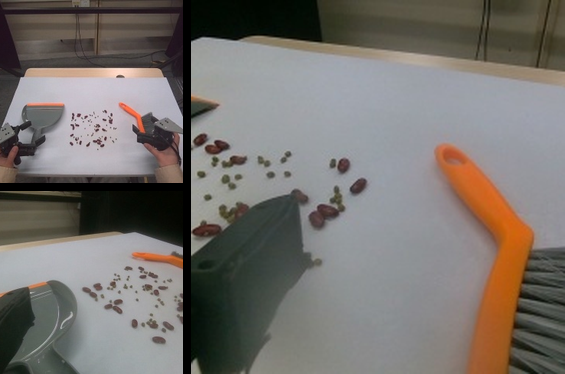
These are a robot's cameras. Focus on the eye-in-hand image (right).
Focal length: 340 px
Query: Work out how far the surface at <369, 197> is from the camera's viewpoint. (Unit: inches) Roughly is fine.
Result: ~10 inches
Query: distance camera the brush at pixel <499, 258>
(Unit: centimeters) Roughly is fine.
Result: ~18 centimeters
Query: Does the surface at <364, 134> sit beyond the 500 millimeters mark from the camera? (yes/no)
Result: no
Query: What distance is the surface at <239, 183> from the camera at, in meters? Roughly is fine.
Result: ~0.27 meters
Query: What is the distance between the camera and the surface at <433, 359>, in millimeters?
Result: ~151 millimeters
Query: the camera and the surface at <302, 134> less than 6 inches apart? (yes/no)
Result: no
